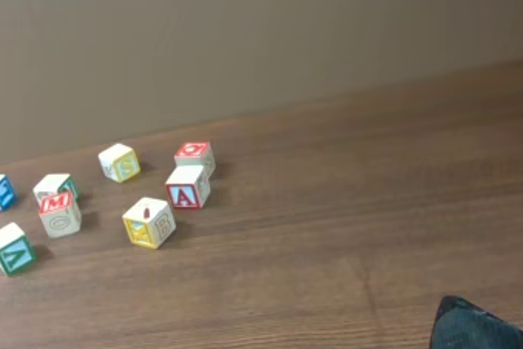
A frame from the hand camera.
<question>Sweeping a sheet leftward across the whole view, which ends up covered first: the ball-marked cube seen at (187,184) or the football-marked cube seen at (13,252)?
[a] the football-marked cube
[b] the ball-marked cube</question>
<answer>b</answer>
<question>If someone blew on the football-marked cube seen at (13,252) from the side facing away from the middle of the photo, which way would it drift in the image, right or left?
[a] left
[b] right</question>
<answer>b</answer>
